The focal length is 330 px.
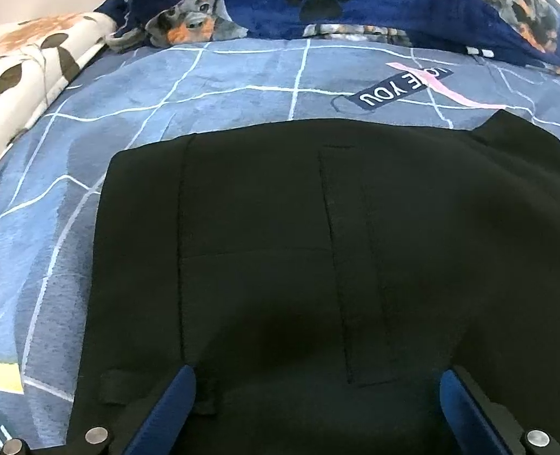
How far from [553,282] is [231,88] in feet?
0.931

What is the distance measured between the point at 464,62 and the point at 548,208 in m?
0.284

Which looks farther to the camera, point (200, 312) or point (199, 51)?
point (199, 51)

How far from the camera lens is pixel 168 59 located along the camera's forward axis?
0.340 meters

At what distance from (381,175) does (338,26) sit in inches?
11.91

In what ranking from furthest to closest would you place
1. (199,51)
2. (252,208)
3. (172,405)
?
(199,51)
(252,208)
(172,405)

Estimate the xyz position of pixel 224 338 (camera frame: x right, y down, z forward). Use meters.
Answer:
(-0.021, 0.039, 0.113)

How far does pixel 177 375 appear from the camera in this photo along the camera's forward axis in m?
0.093

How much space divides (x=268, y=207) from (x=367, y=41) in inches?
13.08

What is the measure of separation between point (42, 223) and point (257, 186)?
5.46 inches

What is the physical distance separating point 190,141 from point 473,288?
151 millimetres

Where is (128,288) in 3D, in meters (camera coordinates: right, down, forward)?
(-0.063, 0.023, 0.125)

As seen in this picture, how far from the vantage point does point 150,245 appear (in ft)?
0.437

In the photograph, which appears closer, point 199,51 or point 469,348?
point 469,348

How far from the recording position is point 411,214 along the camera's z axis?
14.2 cm

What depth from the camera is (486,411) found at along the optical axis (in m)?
0.068

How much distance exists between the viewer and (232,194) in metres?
0.144

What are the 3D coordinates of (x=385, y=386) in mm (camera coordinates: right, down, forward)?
(36, 55, 101)

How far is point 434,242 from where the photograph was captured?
134mm

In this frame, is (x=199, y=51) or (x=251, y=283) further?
(x=199, y=51)

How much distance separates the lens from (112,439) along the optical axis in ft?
0.208

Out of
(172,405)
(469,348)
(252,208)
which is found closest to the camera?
(172,405)

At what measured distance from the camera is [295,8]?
1.127 feet
